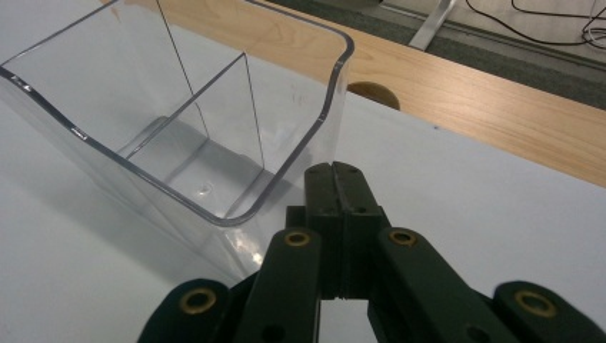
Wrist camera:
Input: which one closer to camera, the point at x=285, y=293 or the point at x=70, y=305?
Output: The point at x=285, y=293
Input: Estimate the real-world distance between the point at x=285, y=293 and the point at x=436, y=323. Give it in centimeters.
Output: 2.5 centimeters
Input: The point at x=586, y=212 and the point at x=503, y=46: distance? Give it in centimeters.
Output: 136.5 centimeters
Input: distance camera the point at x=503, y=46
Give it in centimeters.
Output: 124.3 centimeters
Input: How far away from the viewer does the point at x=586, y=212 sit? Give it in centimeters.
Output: 16.8 centimeters
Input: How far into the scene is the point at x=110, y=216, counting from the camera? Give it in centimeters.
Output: 16.6 centimeters
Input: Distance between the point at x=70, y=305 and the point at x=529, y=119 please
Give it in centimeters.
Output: 30.9 centimeters
